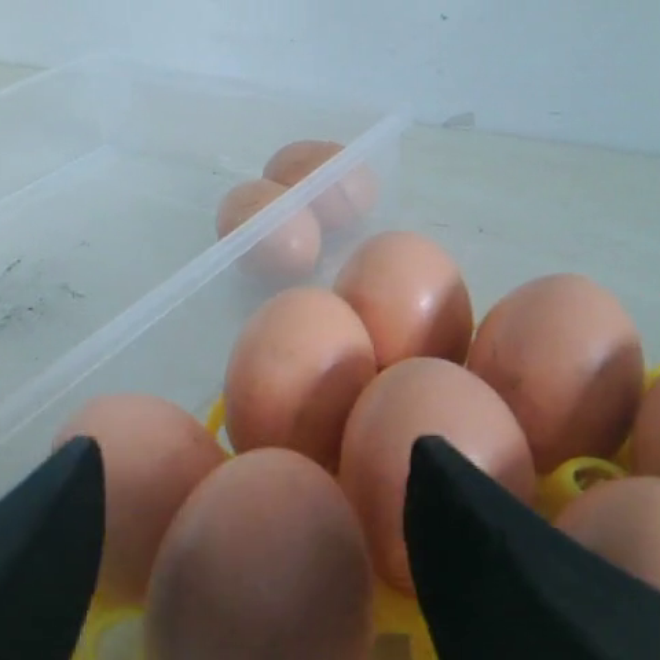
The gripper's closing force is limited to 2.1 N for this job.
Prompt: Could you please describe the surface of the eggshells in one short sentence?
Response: The eggshells look smooth and mostly plain brown.

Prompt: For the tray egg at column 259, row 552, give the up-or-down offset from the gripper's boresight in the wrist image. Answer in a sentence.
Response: In the gripper's own frame, the tray egg at column 259, row 552's up/down displacement from the approach line is 0.005m down.

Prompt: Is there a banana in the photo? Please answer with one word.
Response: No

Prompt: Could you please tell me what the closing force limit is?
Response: 2.1 N

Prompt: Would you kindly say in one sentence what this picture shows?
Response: Dark gripper fingers are positioned near brown eggs in a yellow holder, with a clear plastic container holding more eggs behind them.

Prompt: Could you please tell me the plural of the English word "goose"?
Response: Geese

